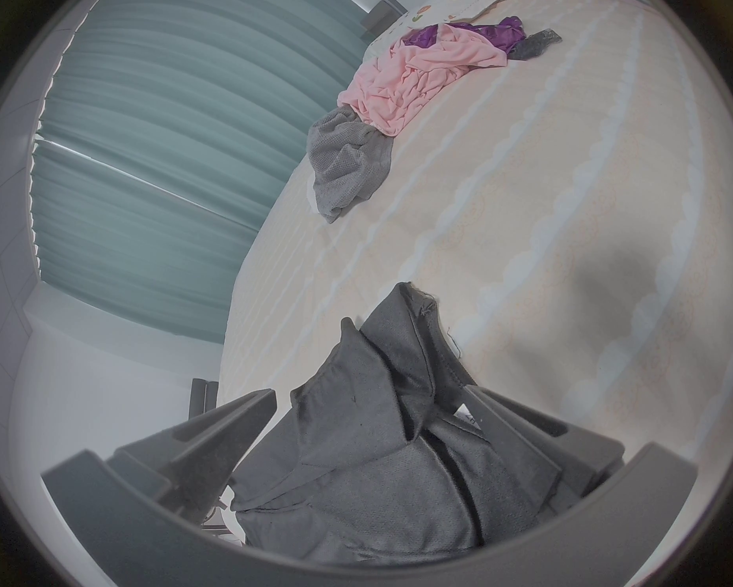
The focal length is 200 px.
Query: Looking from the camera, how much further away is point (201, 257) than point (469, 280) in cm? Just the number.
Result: 127
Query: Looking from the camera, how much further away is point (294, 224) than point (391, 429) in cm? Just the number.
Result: 42
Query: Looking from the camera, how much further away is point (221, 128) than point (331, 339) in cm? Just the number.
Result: 63
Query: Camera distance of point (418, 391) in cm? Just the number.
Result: 12
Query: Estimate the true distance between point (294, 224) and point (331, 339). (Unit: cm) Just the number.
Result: 42
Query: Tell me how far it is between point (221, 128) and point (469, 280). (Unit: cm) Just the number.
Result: 157
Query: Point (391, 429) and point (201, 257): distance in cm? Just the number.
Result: 194
